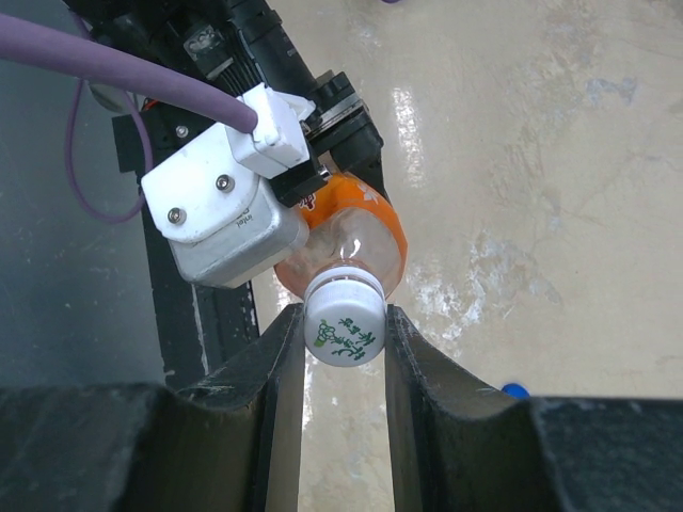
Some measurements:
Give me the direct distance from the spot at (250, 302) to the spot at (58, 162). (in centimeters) My estimate is 27.8 centimeters.
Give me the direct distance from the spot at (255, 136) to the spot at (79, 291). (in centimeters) My estimate is 46.8 centimeters.
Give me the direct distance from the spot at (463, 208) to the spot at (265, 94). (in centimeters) My estimate is 38.9 centimeters.
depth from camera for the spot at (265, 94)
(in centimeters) I'd estimate 11.0 centimeters.
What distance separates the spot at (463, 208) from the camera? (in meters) It's roughly 0.469 meters from the lens.
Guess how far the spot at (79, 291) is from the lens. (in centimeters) I'd say 47.4 centimeters.
